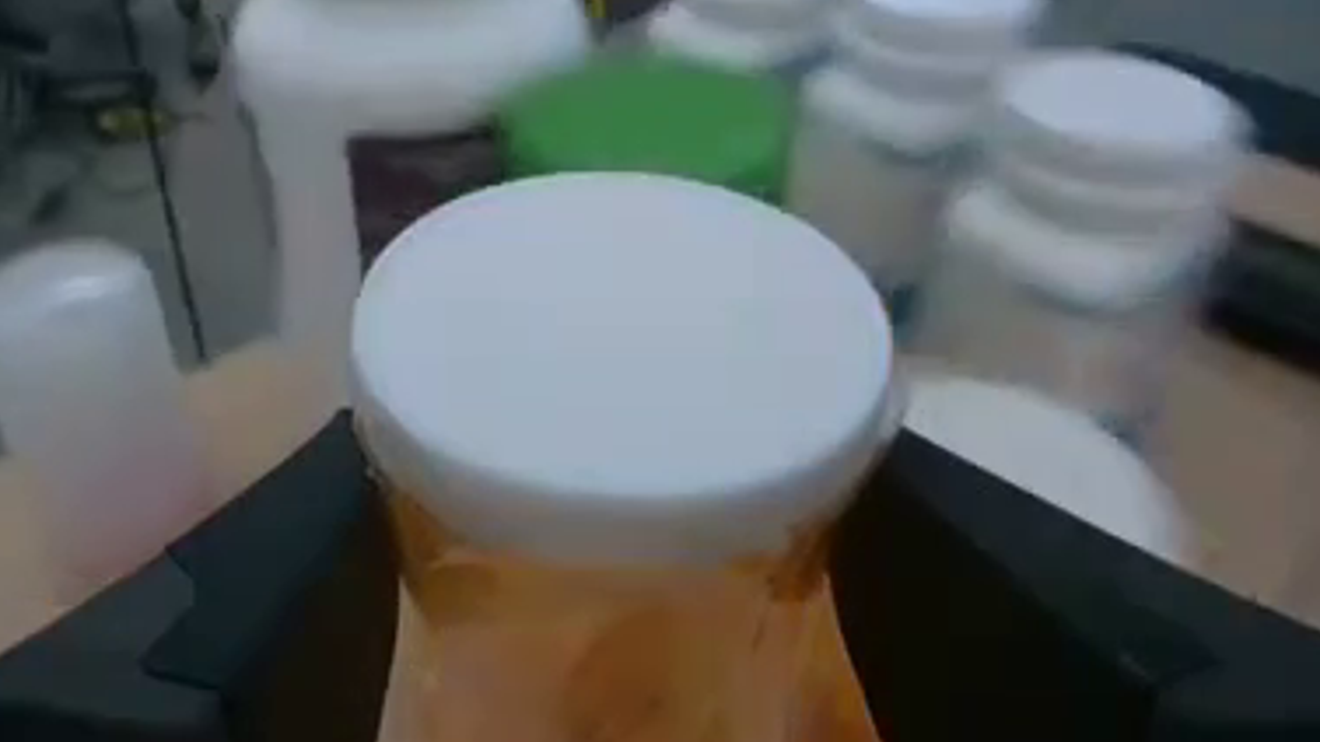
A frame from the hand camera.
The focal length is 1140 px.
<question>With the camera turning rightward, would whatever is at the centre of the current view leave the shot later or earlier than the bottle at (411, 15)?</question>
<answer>later</answer>
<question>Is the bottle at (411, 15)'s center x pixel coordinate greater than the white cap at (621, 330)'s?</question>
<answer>no</answer>
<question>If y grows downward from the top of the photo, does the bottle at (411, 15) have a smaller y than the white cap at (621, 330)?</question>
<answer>yes</answer>
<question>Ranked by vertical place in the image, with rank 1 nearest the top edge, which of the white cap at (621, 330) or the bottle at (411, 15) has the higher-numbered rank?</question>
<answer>the white cap</answer>
